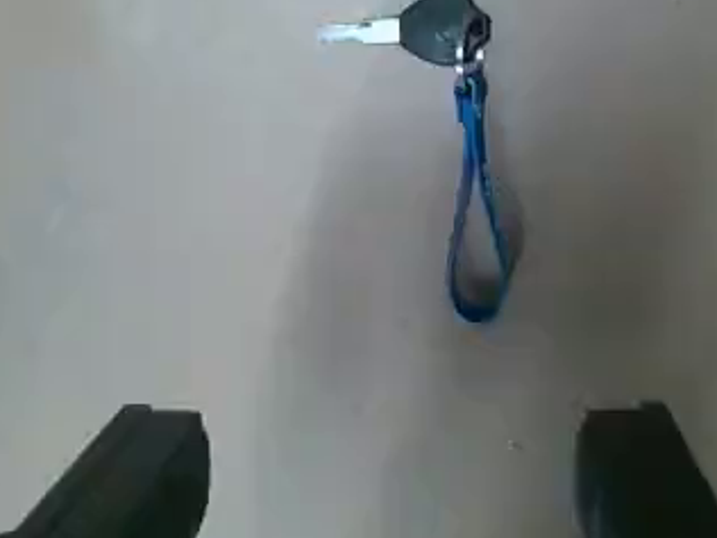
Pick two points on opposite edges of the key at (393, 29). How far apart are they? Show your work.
Real size ≈ 6.4 cm
Edge pixels: (321, 29), (488, 29)
Size in pixels = 488 - 321 = 167 px
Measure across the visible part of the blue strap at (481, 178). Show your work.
Real size ≈ 10.0 cm
Edge pixels: (481, 71), (481, 323)
Size in pixels = 323 - 71 = 252 px
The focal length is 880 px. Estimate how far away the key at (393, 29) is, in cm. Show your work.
Depth = focal length · real size / size in pixels = 880 · 6.4 / 167 = 33.7 cm
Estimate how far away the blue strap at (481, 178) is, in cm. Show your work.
Depth = focal length · real size / size in pixels = 880 · 10.0 / 252 = 34.9 cm
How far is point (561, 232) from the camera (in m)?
0.346
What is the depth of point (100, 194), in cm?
34.4
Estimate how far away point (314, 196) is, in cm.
34.4
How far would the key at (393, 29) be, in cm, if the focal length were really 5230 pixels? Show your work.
Depth = focal length · real size / size in pixels = 5230 · 6.4 / 167 = 200.4 cm
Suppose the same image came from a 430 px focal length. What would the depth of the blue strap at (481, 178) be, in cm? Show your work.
Depth = focal length · real size / size in pixels = 430 · 10.0 / 252 = 17.1 cm
